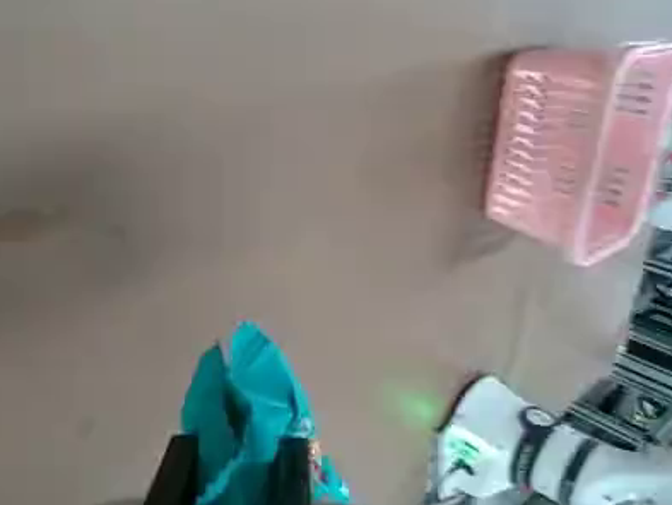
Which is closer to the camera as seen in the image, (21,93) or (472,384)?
(21,93)

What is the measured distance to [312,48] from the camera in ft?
2.045

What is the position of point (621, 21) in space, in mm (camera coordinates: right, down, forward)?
(444, -361, 1077)

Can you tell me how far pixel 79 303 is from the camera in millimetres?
525

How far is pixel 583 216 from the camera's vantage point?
2.800 feet

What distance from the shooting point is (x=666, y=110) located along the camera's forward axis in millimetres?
917

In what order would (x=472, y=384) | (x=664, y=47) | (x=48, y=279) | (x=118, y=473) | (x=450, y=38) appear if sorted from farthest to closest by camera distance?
(x=472, y=384) → (x=664, y=47) → (x=450, y=38) → (x=118, y=473) → (x=48, y=279)

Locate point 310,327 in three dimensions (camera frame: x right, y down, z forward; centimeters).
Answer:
(-3.0, 8.5, 75.4)

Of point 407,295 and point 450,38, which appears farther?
point 407,295

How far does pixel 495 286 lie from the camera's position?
3.470ft

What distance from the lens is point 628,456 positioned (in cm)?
97.1

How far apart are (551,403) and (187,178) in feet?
3.574

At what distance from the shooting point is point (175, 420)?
64.4 centimetres

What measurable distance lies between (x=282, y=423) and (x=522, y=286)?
103.1 centimetres

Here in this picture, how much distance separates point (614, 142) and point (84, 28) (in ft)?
2.491

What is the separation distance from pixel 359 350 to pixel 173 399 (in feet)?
0.917

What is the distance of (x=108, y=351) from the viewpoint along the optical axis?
561 mm

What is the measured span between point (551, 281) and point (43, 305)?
937 mm

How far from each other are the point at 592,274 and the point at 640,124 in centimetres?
47.2

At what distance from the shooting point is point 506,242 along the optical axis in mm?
1039

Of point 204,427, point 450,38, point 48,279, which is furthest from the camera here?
point 450,38

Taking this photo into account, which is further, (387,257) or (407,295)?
(407,295)

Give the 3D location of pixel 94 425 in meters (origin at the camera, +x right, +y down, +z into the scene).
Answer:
(-0.216, 0.155, 0.575)
